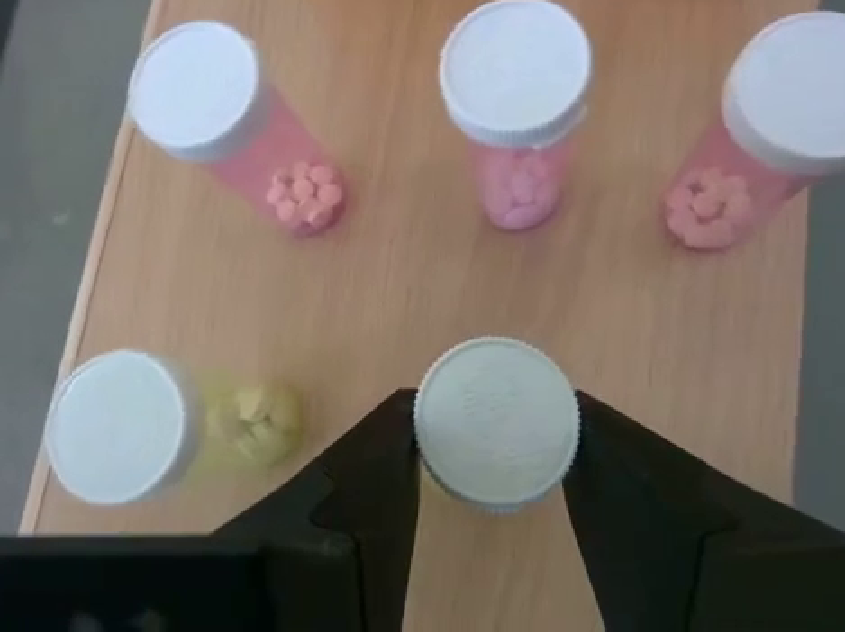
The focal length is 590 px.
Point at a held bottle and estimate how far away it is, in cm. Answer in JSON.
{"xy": [498, 422], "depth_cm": 9.0}
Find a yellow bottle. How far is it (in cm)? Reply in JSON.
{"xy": [121, 425], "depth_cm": 10.1}
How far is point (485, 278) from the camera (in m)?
0.157
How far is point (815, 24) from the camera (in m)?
0.092
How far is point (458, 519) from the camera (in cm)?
14.8
